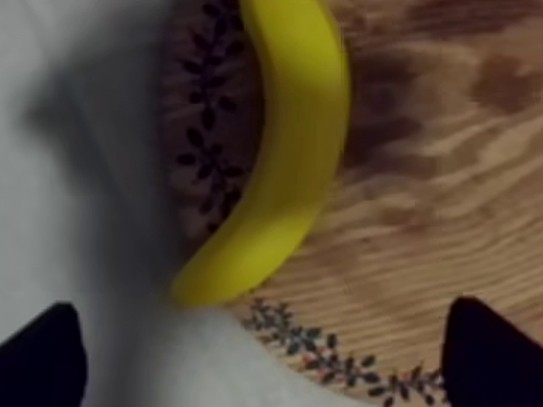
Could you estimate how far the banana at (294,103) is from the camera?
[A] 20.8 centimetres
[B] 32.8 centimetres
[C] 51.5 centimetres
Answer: [A]
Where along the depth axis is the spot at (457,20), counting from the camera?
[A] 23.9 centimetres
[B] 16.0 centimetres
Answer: [A]
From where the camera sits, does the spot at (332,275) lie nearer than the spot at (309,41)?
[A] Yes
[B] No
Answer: [B]
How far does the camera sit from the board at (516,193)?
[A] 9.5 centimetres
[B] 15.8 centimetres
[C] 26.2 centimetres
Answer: [C]
